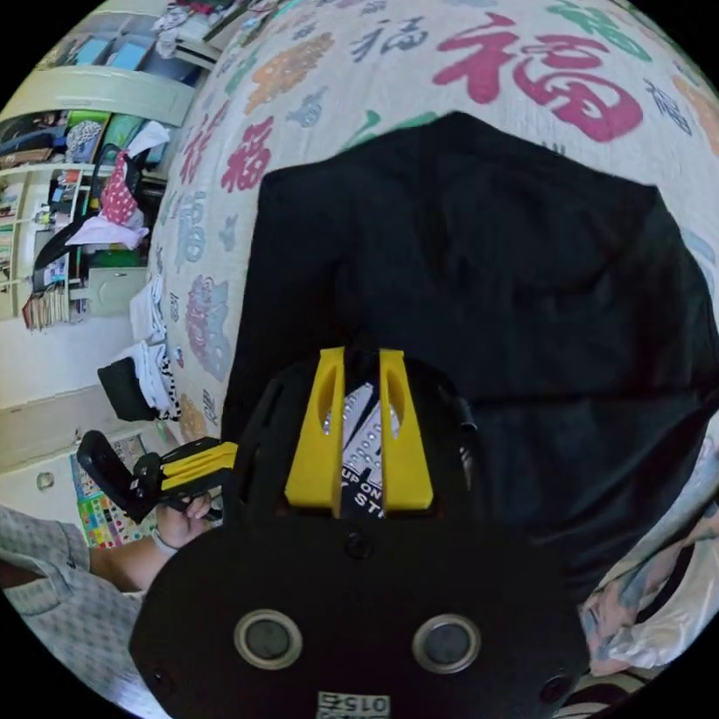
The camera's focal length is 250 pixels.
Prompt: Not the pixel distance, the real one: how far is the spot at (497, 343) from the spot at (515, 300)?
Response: 3 cm

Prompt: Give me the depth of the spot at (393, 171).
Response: 15 cm

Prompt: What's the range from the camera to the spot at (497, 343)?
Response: 14 cm

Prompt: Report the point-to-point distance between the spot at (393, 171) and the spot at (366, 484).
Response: 26 cm

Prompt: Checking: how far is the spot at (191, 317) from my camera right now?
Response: 37 cm

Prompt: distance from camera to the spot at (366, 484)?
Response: 21 cm

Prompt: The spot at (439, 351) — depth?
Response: 16 cm

